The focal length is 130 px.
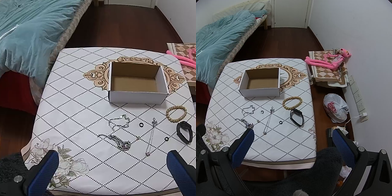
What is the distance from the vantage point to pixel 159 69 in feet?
1.377

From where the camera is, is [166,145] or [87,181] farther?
[166,145]

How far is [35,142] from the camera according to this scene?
0.369 metres

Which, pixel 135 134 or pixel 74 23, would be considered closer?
pixel 135 134

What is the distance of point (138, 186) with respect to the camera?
11.20 inches

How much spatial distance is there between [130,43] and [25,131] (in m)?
1.281

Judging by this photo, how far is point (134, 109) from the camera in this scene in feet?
1.336

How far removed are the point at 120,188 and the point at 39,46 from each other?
1.843 feet

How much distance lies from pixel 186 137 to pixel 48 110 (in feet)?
1.540

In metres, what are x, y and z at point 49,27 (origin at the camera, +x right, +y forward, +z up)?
(-0.230, 0.517, 0.327)

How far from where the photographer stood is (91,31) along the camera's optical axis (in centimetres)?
144.3

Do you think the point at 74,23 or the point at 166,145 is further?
the point at 74,23

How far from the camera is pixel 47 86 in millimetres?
480

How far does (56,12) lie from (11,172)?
77.7 centimetres

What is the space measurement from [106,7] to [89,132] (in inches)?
89.55

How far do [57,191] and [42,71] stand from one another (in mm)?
422

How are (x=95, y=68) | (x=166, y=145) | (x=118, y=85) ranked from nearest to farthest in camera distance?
(x=166, y=145) → (x=118, y=85) → (x=95, y=68)

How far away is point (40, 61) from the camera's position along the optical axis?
0.465 m

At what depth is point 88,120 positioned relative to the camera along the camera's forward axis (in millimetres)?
399

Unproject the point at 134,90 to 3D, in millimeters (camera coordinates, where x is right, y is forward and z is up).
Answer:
(127, 443, 28)

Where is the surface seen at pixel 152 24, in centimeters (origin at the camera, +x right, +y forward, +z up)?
(73.9, 154.4, 108.4)

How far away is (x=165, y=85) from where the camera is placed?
0.369m

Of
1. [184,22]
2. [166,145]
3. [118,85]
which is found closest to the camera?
[166,145]
